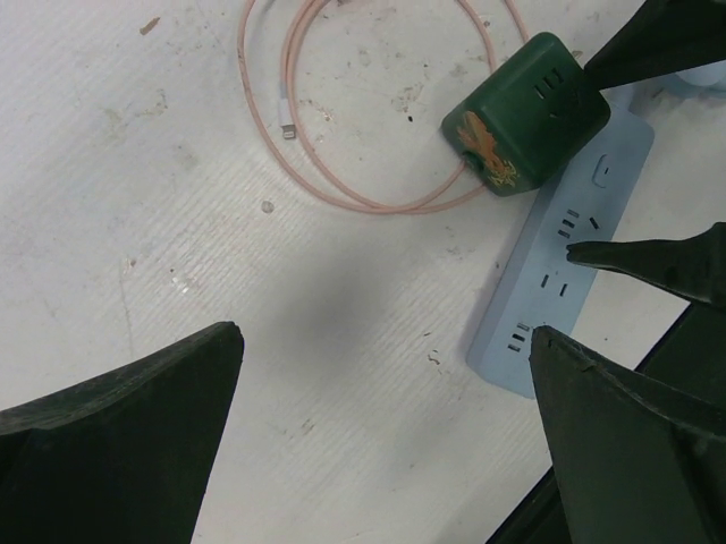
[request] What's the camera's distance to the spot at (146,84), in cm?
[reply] About 26.6 centimeters
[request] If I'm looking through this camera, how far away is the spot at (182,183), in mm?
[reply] About 270 millimeters
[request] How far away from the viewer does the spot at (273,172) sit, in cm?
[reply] About 27.5 centimeters
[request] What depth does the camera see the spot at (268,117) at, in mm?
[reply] About 273 millimeters
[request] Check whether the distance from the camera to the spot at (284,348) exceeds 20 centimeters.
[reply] Yes
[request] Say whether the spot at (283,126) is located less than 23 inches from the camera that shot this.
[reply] Yes
